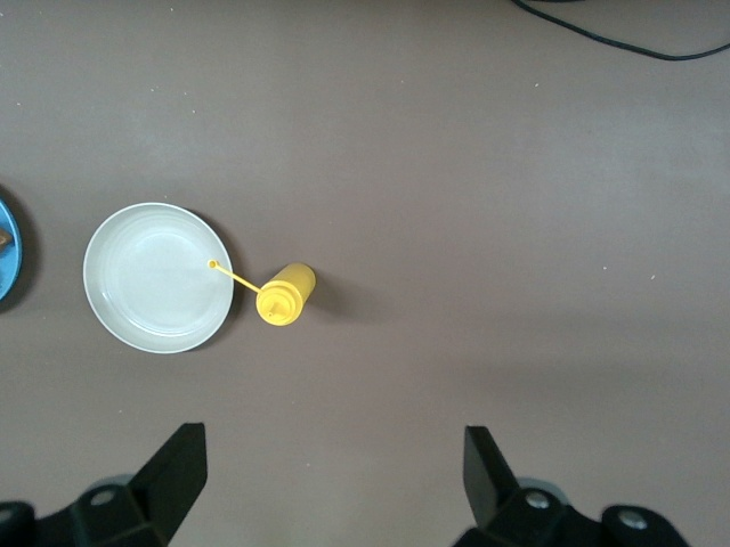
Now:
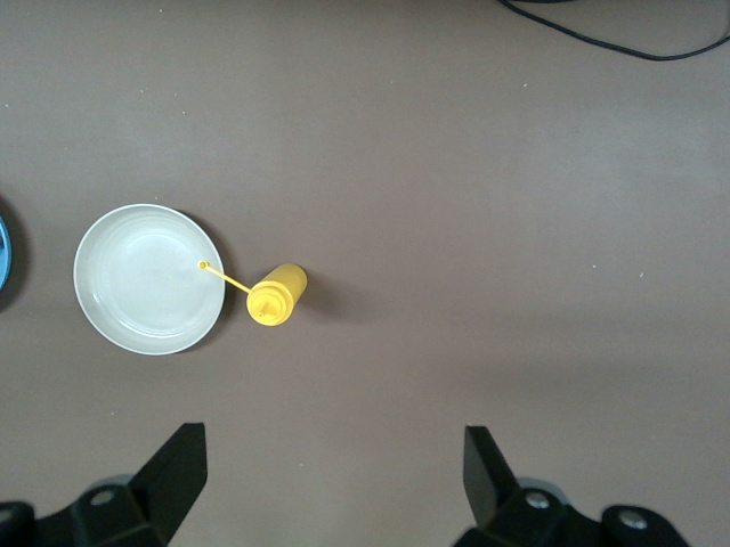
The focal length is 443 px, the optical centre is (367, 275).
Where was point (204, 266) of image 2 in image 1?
[214, 265]
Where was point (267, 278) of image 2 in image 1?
[276, 278]
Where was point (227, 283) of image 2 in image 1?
[236, 282]
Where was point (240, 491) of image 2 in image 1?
[246, 490]
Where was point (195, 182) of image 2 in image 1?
[205, 181]
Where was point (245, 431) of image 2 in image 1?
[252, 430]
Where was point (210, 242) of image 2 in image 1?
[219, 241]
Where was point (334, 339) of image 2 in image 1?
[342, 339]
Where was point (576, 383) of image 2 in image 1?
[585, 385]
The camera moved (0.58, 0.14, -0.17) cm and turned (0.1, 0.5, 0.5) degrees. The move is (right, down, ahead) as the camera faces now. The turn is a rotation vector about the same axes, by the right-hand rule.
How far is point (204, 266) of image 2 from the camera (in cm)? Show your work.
Same point in image 1: (214, 265)
Lens distortion: small
Without the rotation = (214, 265) rotated by (-0.1, -0.5, -0.5) degrees = (210, 267)
Shift in x = 210 - 204 = 6 px, too small to triangulate
Depth ≈ 46.2 cm
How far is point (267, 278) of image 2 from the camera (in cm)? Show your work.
Same point in image 1: (276, 278)
Lens distortion: small
Without the rotation = (276, 278) rotated by (-0.1, -0.5, -0.5) degrees = (272, 280)
Shift in x = 272 - 267 = 5 px, too small to triangulate
Depth ≈ 48.1 cm
